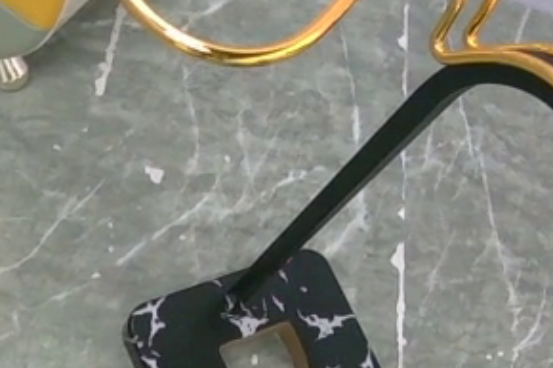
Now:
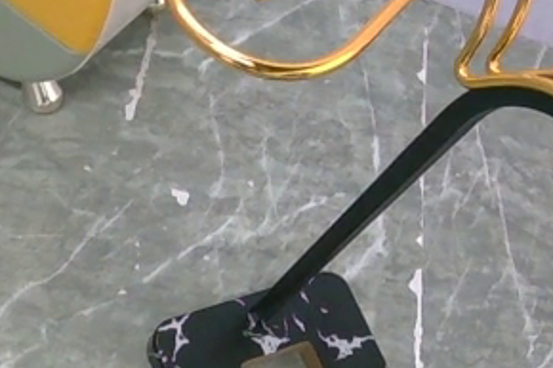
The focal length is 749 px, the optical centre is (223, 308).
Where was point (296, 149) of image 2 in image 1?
[273, 122]
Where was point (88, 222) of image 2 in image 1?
[59, 203]
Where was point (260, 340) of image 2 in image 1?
[238, 321]
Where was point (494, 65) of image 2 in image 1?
[472, 39]
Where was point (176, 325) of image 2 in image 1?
[151, 308]
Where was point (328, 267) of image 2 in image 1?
[309, 244]
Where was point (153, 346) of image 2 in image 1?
[128, 330]
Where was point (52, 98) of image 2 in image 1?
[18, 74]
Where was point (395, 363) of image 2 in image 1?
[377, 341]
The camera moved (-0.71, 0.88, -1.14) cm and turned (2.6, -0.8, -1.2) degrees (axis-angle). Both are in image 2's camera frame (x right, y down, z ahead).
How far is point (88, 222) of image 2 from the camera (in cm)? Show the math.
Match in image 1: (59, 203)
Lens distortion: small
Corrected for the turn = (59, 203) rotated by (-2.6, 0.8, 1.2) degrees = (73, 234)
Shift in x = 73 - 88 = -15 px
Pixels from centre = 73 - 223 = -150 px
Depth = (focal length × move right - pixels from centre × move ahead) / shift = (749 × (-0.71) - (-150) × (-1.14)) / (-15) = (-531.79 - 171) / (-15) = -702.79 / (-15) = 46.9 cm
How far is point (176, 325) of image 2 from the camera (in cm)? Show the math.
Match in image 1: (151, 308)
Lens distortion: small
Corrected for the turn = (151, 308) rotated by (-2.6, 0.8, 1.2) degrees = (161, 341)
Shift in y = 341 - 325 = 16 px
Pixels from centre = 341 - 308 = 33 px
Depth = (focal length × move down - pixels from centre × move ahead) / shift = (749 × 0.88 - 33 × (-1.14)) / 16 = (659.12 - (-37.62)) / 16 = 696.74 / 16 = 43.5 cm
